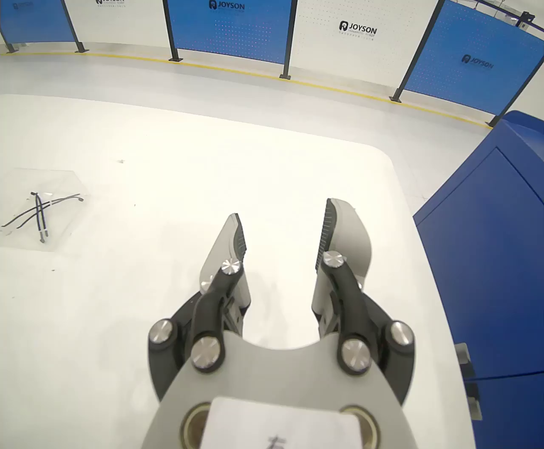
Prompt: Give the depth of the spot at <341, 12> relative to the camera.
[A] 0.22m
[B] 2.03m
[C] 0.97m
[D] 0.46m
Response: B

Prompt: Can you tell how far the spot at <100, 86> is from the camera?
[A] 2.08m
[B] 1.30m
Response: A

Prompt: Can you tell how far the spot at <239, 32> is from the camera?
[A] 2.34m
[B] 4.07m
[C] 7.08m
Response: A

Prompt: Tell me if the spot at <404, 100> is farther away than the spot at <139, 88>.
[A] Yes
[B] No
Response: A

